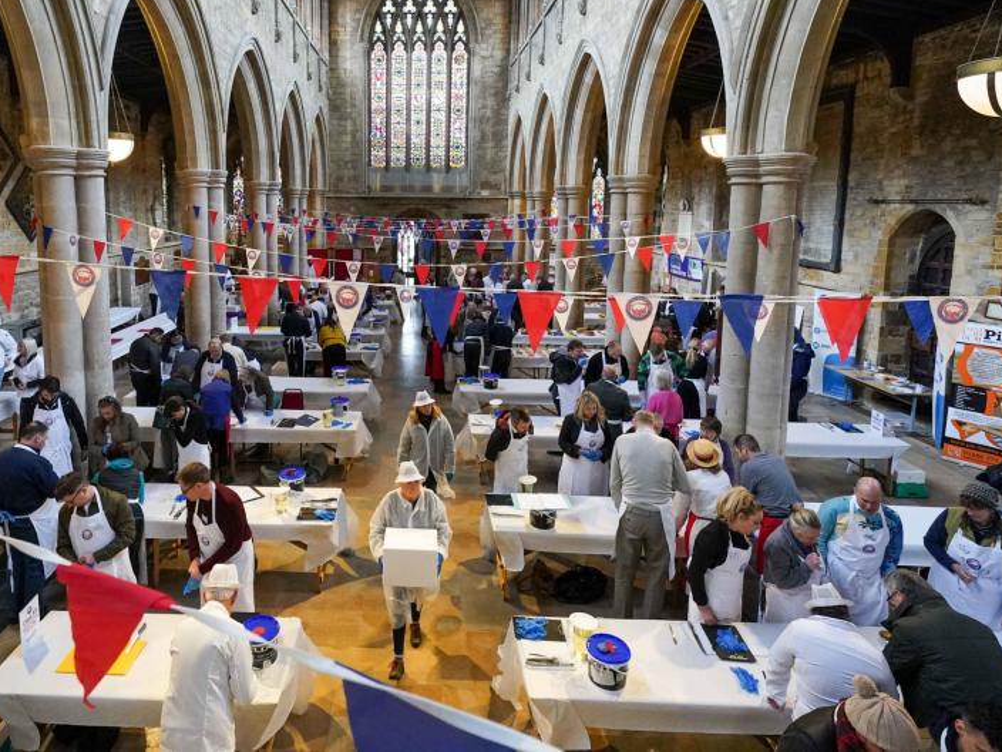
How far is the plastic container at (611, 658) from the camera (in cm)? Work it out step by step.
Edge pixels: (608, 632), (608, 690)
Actual span ≈ 27.9 cm
Span in the image = 690 - 632 = 58 px
Focal length ≈ 760 px
Distance from the camera = focal length × actual span / span in the image = 760 × 27.9 / 58 = 365.6 cm
